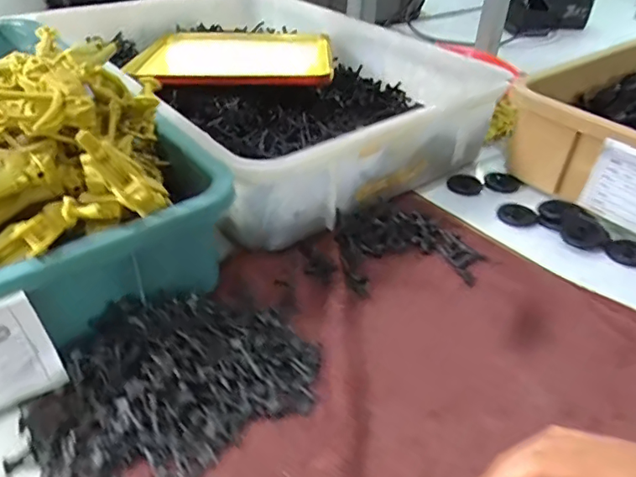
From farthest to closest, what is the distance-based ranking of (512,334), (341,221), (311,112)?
(311,112)
(341,221)
(512,334)

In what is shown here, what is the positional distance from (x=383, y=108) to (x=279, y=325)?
40.1 cm

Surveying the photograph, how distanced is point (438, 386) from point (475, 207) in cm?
25.4

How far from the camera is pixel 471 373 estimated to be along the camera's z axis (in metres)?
0.365

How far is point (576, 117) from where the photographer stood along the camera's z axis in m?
0.495

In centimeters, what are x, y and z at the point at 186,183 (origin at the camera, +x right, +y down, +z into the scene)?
(-11.0, -4.6, 43.7)

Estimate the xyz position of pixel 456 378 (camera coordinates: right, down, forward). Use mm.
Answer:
(95, 96, 361)

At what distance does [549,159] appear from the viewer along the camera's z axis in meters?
0.556

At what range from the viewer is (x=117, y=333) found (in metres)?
0.350

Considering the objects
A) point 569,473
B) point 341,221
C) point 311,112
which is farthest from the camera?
point 311,112

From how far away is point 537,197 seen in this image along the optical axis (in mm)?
556

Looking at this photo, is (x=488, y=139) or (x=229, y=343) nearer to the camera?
(x=229, y=343)

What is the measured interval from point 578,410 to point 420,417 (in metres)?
0.105

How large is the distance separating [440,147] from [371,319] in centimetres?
23.2

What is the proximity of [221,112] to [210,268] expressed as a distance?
248 millimetres

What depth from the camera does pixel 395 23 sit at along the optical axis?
3.487 ft

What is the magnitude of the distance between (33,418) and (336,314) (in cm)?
21.1

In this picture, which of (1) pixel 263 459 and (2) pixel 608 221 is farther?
(2) pixel 608 221

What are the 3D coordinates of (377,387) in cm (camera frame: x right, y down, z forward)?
(4.0, 9.9, 35.0)

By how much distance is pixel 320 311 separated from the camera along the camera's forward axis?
40.3 centimetres

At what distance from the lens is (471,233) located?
49.2 centimetres

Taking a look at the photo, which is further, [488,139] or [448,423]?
[488,139]

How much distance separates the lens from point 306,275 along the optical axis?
440 mm
